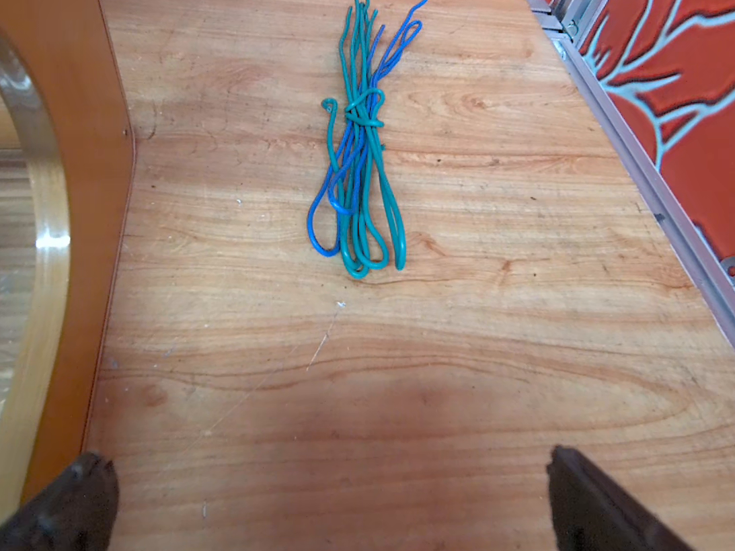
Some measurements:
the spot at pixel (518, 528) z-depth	18 centimetres.
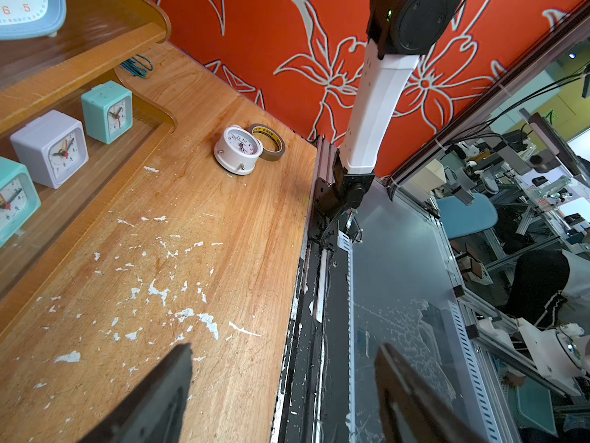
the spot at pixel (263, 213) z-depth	48 centimetres.
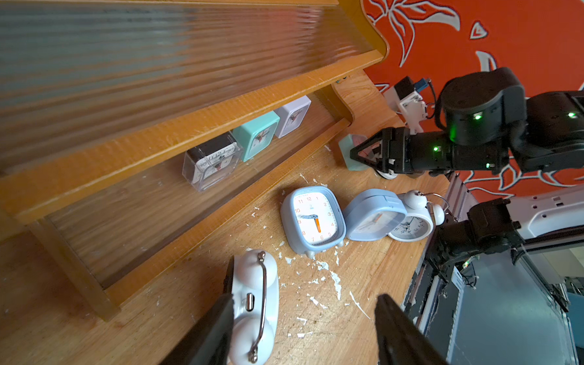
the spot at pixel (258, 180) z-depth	32 centimetres.
